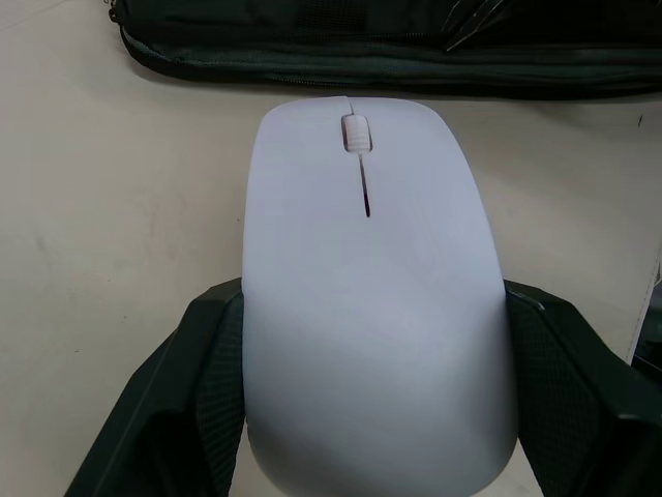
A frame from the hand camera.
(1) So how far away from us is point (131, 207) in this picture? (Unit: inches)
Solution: 6.9 in
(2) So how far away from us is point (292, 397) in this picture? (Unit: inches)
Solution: 2.9 in
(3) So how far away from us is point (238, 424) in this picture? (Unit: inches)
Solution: 2.9 in
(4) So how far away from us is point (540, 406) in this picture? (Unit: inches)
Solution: 2.7 in
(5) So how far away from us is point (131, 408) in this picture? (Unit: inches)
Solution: 2.4 in
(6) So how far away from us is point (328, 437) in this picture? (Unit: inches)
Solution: 2.8 in
